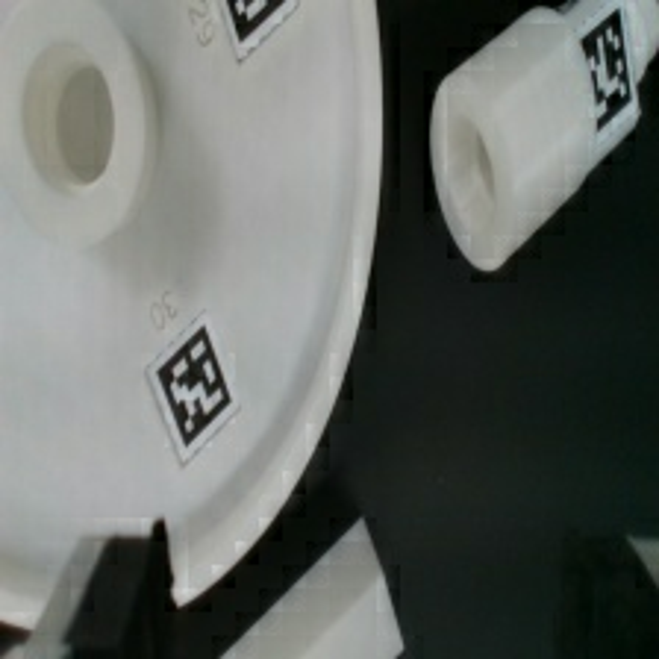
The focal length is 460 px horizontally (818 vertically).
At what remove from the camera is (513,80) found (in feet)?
0.517

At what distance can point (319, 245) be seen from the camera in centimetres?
18.5

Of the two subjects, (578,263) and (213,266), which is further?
(578,263)

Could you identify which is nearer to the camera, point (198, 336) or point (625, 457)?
point (198, 336)

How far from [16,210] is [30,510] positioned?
6.2cm

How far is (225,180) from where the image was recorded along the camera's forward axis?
0.576 feet

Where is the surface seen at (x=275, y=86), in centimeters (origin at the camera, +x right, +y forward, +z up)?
(-2.2, 17.6, 5.0)

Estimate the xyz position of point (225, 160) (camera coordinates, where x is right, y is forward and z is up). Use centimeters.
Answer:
(-4.1, 17.5, 3.5)

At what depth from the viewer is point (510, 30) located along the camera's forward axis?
16.8 centimetres

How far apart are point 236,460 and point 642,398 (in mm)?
195

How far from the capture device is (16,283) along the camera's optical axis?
165 mm

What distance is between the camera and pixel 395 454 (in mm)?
204

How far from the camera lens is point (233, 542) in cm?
19.0

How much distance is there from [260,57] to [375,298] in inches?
2.77

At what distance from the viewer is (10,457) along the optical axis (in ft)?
0.559

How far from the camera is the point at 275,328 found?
7.28 inches

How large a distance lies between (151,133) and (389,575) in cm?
14.2

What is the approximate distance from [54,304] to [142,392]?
3.5 cm

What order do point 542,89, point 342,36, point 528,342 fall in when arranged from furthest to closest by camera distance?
point 528,342 → point 342,36 → point 542,89

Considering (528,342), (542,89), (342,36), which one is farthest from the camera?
(528,342)

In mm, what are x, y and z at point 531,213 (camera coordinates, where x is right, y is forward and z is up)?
(68, 161, 22)

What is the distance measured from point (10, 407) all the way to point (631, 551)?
0.624 feet

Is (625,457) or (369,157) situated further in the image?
(625,457)
